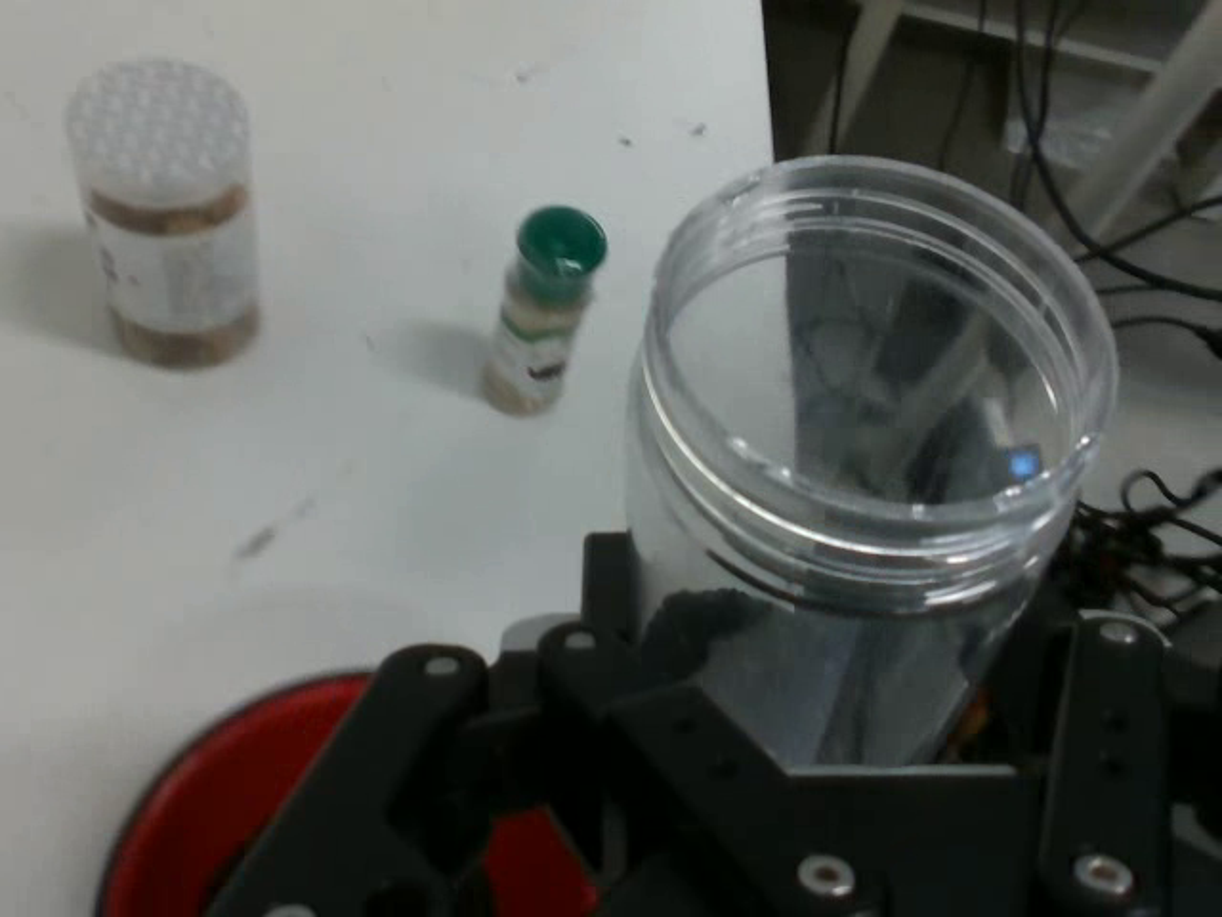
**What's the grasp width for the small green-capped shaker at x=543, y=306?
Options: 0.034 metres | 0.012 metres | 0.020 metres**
0.034 metres

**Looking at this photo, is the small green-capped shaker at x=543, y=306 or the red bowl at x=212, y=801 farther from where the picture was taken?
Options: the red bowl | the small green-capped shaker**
the small green-capped shaker

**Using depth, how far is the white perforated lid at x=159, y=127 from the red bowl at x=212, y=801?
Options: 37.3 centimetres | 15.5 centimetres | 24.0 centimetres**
24.0 centimetres

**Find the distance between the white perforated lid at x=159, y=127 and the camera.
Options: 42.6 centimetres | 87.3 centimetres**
42.6 centimetres

